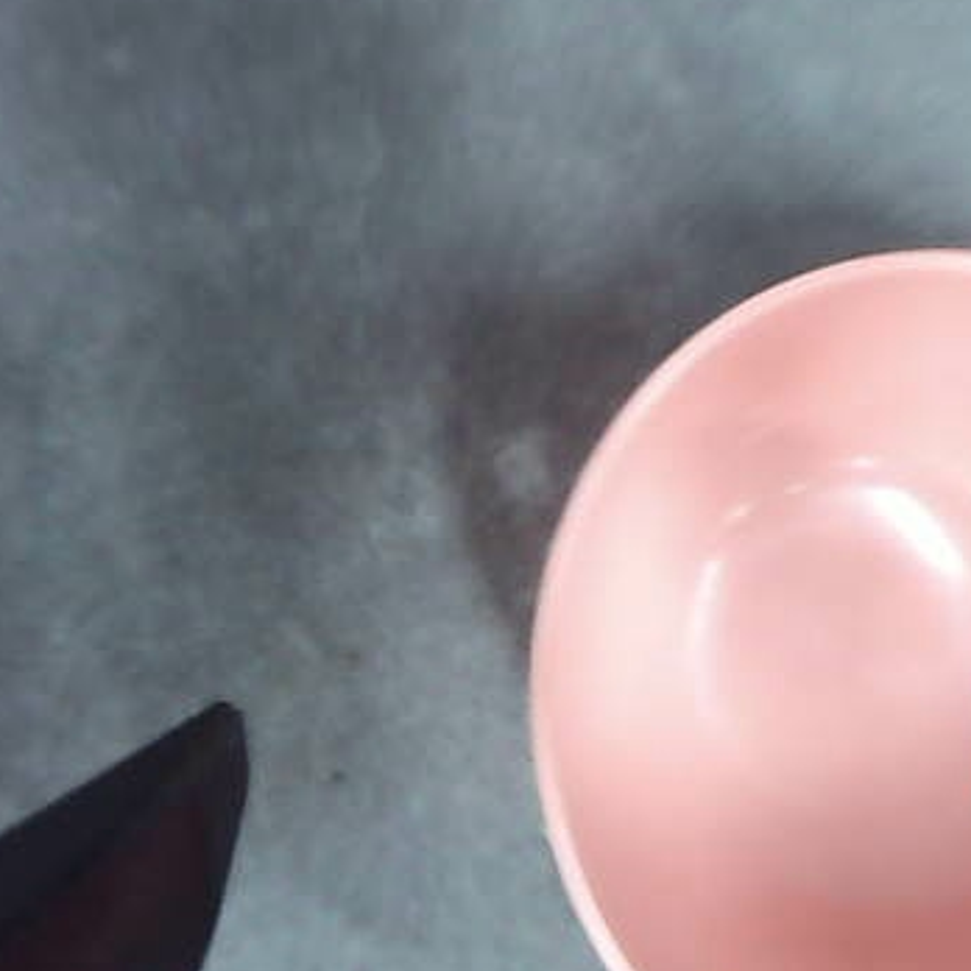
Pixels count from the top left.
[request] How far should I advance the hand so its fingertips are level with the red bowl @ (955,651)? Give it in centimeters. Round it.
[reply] Close to 9 cm.
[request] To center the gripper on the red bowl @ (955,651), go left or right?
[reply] I'm going with right.
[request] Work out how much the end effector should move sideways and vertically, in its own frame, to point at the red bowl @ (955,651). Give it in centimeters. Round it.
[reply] It's 6 cm to the right and 4 cm down in the gripper's frame.
